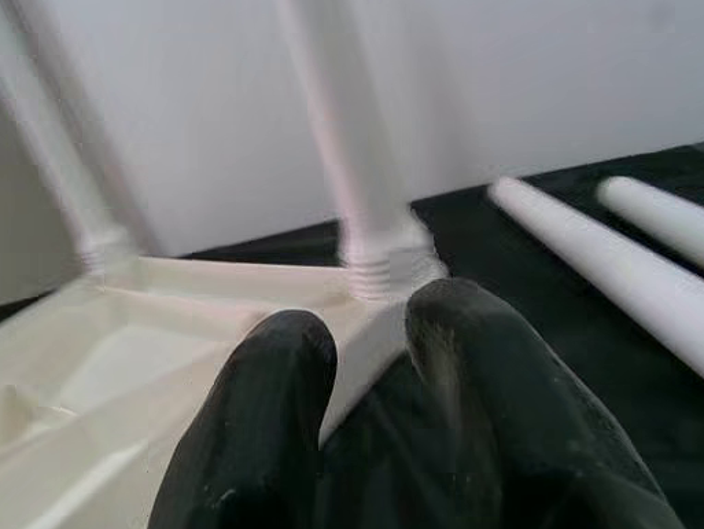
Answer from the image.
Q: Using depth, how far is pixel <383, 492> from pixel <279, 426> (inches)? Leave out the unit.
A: 6.8
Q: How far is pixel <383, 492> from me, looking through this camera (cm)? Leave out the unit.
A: 22.2
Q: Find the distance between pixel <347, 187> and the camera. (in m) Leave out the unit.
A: 0.298
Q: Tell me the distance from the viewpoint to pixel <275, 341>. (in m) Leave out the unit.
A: 0.080
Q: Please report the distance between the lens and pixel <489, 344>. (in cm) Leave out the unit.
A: 7.1
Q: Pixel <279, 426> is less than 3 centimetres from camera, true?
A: no
